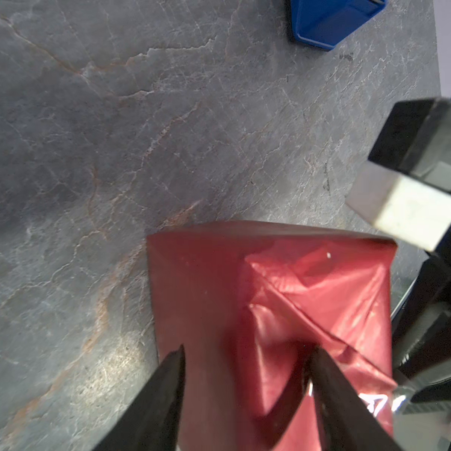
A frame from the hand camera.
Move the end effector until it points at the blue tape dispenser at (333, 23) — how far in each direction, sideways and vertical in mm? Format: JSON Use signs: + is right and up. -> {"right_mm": 84, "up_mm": 133}
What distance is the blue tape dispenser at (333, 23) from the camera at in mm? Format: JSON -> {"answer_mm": 223}
